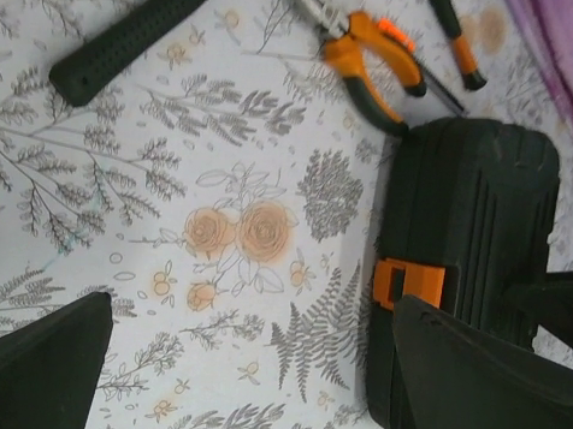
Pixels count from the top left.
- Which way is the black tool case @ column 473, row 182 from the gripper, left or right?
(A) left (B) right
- B
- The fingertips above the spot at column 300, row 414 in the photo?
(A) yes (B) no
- A
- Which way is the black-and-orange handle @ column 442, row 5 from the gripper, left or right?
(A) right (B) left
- A
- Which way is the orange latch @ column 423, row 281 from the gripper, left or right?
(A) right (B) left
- A
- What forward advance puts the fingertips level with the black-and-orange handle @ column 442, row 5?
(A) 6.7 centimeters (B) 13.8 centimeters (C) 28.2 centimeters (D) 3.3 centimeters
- C
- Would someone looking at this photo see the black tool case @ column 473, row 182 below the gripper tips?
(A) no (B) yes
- A
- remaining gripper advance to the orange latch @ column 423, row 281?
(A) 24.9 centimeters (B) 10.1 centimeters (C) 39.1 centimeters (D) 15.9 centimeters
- B
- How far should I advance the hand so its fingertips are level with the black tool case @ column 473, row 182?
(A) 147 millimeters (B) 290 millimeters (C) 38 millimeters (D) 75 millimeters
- A
